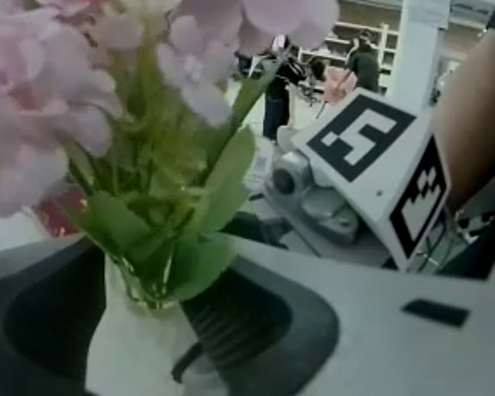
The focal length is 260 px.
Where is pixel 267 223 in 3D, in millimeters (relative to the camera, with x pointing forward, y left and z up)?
(199, -14, -18)

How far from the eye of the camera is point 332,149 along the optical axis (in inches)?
6.86

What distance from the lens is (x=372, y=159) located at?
15.7cm

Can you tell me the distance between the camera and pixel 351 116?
0.178m

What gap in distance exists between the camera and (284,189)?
0.627 ft

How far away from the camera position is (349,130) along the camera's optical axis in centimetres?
17.4

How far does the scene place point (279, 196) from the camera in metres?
0.196

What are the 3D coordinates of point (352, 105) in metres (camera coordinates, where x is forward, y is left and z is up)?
(0.181, -0.075, 0.058)

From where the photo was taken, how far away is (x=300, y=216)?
0.609 ft

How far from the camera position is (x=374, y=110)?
0.170 meters

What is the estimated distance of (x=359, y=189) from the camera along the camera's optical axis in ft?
0.507
